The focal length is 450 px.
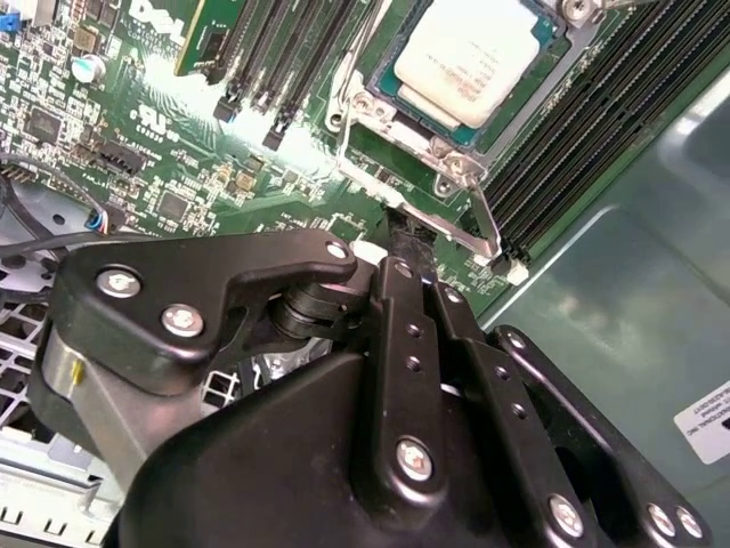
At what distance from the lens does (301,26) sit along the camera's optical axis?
164 millimetres

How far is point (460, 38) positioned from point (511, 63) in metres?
0.022

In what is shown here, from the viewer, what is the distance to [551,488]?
2.71 inches

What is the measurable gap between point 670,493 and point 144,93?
0.683 feet

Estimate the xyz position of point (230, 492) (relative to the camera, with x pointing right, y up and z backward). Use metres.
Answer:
(-0.016, -0.027, -0.054)

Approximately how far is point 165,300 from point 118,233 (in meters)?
0.160

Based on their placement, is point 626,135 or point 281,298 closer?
point 281,298

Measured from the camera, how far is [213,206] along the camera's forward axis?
20.8 cm

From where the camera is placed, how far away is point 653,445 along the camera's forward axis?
0.139 meters

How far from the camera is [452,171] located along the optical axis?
0.195m

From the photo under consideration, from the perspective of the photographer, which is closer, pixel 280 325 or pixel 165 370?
pixel 165 370

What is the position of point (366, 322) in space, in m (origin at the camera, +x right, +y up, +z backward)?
(0.001, -0.012, -0.104)

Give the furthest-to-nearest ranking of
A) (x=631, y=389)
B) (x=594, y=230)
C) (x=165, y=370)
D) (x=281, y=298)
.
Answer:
(x=594, y=230)
(x=631, y=389)
(x=281, y=298)
(x=165, y=370)

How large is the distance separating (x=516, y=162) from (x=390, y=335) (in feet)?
0.448

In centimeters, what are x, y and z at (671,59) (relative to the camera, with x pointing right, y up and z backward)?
(11.9, 8.2, -17.3)

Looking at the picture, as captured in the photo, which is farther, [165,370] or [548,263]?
[548,263]

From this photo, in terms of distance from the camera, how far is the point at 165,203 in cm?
20.7

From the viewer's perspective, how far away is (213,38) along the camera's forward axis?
0.152 m

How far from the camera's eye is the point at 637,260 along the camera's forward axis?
0.175 metres

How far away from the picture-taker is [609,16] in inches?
6.49

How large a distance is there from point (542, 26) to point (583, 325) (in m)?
0.115

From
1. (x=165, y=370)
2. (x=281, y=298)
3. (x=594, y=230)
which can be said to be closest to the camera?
(x=165, y=370)

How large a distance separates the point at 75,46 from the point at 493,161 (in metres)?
0.170
